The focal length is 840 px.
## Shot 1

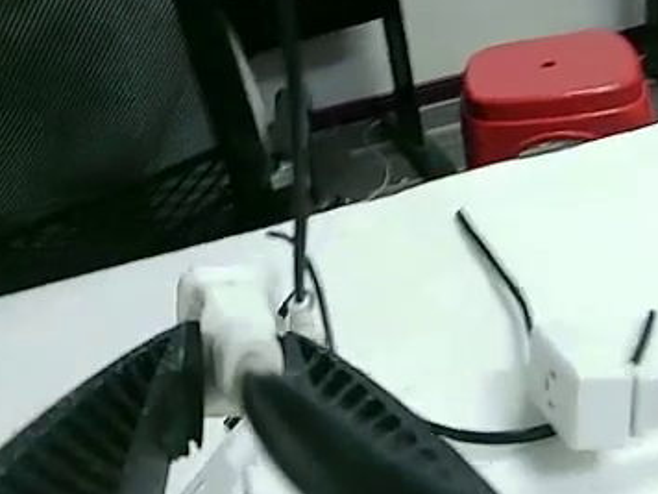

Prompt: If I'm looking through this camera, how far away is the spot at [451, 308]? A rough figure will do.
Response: roughly 39 cm

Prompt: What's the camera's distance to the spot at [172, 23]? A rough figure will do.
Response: roughly 62 cm

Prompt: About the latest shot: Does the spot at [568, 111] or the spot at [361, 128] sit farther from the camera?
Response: the spot at [361, 128]

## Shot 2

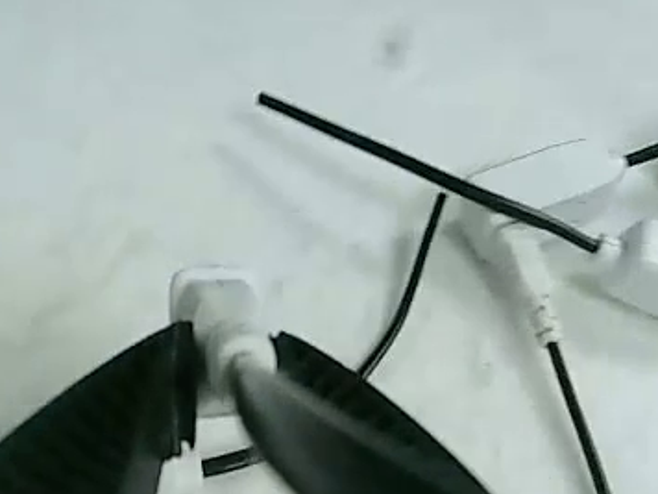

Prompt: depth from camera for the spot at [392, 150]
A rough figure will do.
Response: roughly 31 cm

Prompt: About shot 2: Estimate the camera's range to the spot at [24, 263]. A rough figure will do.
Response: roughly 28 cm

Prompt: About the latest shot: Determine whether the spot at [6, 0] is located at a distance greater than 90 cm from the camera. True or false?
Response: false

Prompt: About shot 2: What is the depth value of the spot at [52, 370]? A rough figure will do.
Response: roughly 26 cm

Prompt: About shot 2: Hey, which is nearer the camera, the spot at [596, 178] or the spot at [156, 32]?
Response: the spot at [596, 178]

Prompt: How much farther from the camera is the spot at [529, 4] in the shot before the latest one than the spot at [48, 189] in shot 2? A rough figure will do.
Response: 134 cm

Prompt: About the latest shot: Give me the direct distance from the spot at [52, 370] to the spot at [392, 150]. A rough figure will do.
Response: roughly 14 cm

